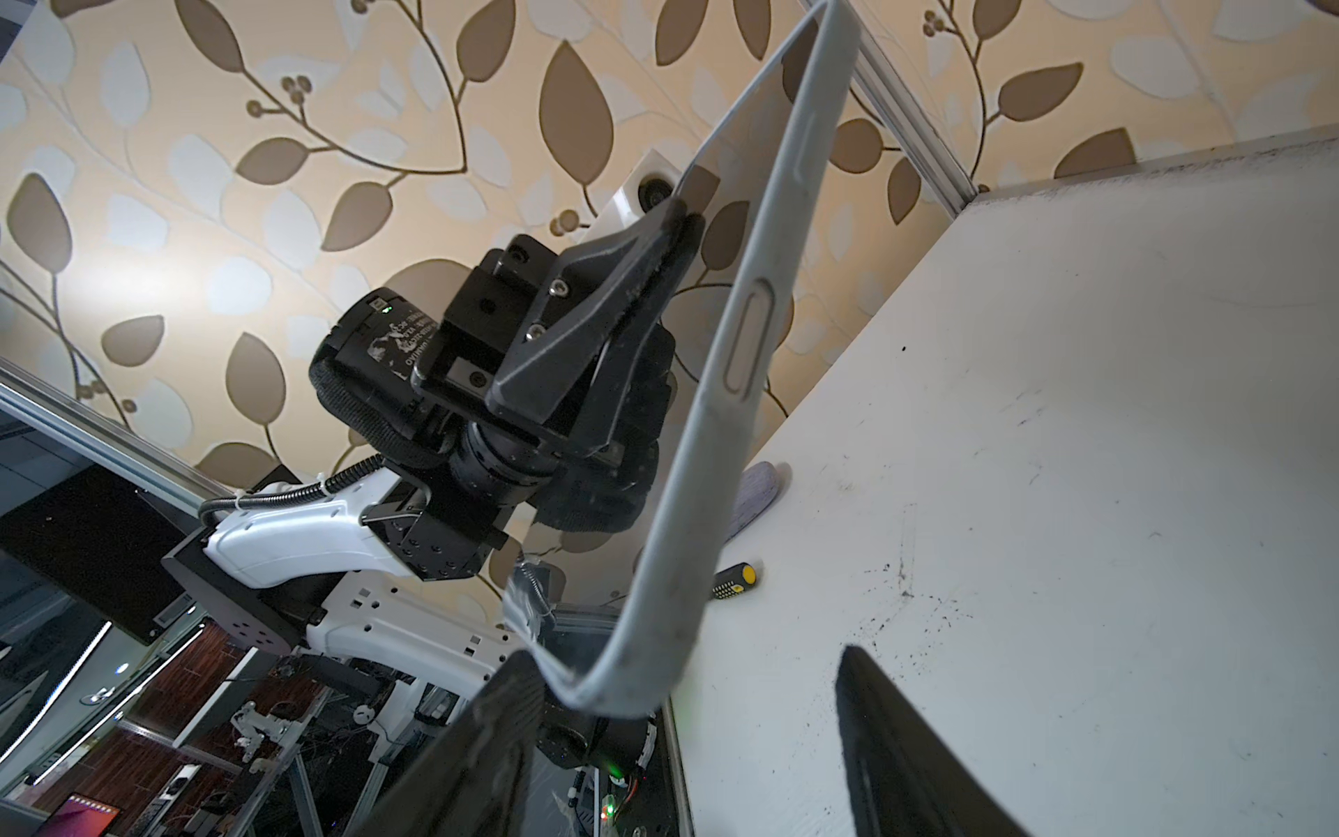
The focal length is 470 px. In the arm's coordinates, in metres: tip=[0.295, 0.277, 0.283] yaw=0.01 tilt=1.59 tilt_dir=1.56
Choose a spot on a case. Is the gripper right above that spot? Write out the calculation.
Case: at (731, 391)
Going straight down, the gripper lands: below the image
Gap right in the image ≈ 0.046 m
Gap up in the image ≈ 0.003 m
Image right, in the arm's axes = (cos(yaw), sin(yaw)) = (cos(0.01), sin(0.01)) = (1.000, 0.010)
Image up, in the arm's axes = (-sin(yaw), cos(yaw)) = (-0.010, 1.000)
Move = gap right × image right + gap up × image up = 0.046 × (1.000, 0.010) + 0.003 × (-0.010, 1.000) = (0.046, 0.003) m
New position = tip + move = (0.295, 0.277) + (0.046, 0.003) = (0.341, 0.280) m
Distance to move = √(0.046² + 0.003²) = 0.046 m
Lined up (within 0.02 m)? 0.046 ≥ 0.02, so no
